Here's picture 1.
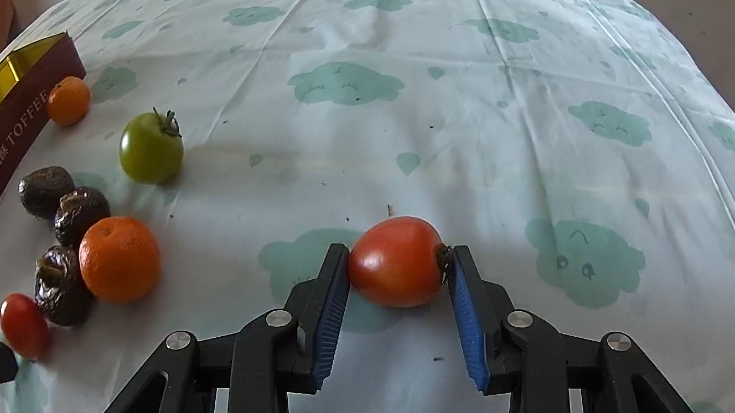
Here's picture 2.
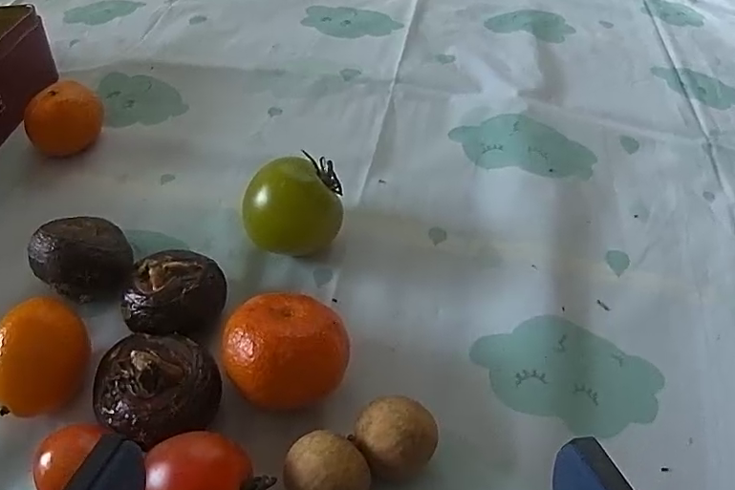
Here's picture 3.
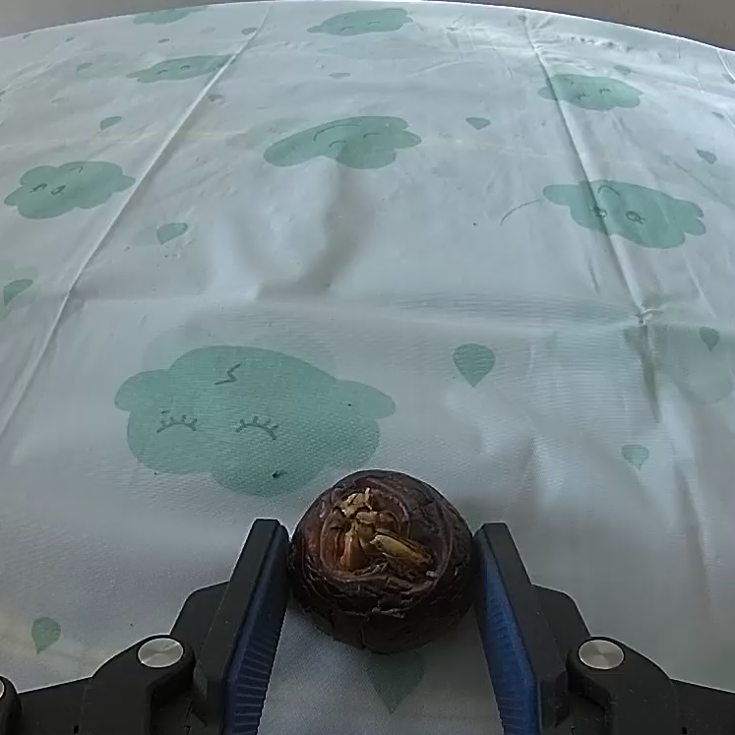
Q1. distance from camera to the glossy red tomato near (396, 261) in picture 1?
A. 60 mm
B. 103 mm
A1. B.

